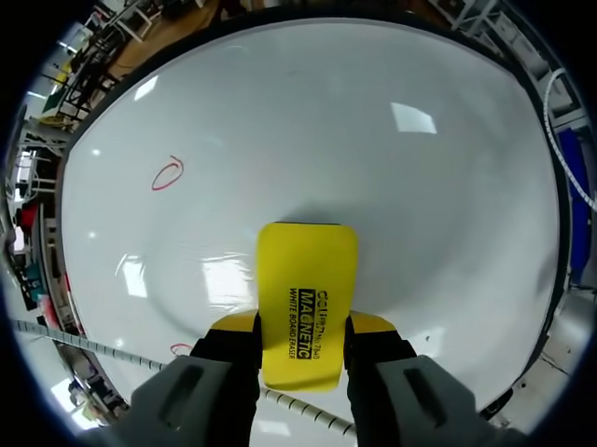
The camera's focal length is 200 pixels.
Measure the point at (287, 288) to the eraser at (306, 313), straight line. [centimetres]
1.5 centimeters
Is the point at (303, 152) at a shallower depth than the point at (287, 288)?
no
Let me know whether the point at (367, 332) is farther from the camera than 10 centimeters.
no
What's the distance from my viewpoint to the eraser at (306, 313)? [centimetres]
8.4 centimeters
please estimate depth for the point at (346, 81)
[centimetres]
11.4 centimeters
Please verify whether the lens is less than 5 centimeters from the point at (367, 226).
no
